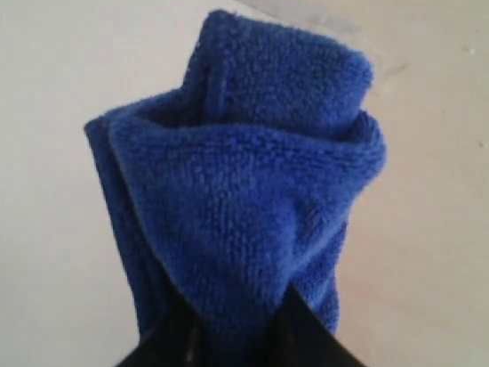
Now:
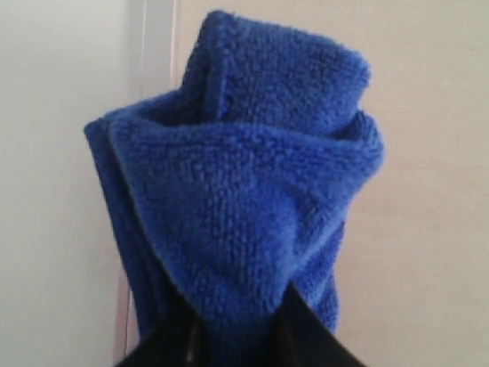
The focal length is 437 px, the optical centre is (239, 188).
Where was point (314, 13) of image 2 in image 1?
[394, 180]
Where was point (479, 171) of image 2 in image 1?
[478, 301]
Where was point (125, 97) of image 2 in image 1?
hidden
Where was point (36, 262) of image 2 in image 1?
hidden
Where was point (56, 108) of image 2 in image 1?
hidden
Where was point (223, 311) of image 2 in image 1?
moved
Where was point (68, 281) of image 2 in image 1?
hidden
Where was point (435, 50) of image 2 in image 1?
[460, 219]
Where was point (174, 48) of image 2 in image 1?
hidden
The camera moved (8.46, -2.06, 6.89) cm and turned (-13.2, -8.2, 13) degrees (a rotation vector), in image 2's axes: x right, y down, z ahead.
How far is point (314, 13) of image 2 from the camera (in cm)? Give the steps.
Match in image 1: (394, 180)
Lens distortion: small
Without the rotation = (394, 180) rotated by (13.2, 8.2, -13) degrees = (458, 27)
Shift in x = 458 − 314 = 144 px
Pixels from centre = 458 − 239 = 219 px
Depth = (focal length × move right − pixels from centre × move ahead) / shift = (437 × 8.46 − 219 × 6.89) / 144 = (3697.02 − 1508.91) / 144 = 2188.11 / 144 = 15.2 cm
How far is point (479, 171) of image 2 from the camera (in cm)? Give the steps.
Match in image 1: (478, 301)
Lens distortion: small
Without the rotation = (478, 301) rotated by (13.2, 8.2, -13) degrees = (571, 137)
Shift in x = 571 − 479 = 92 px
Pixels from centre = 571 − 239 = 332 px
Depth = (focal length × move right − pixels from centre × move ahead) / shift = (437 × 8.46 − 332 × 6.89) / 92 = (3697.02 − 2287.48) / 92 = 1409.54 / 92 = 15.3 cm
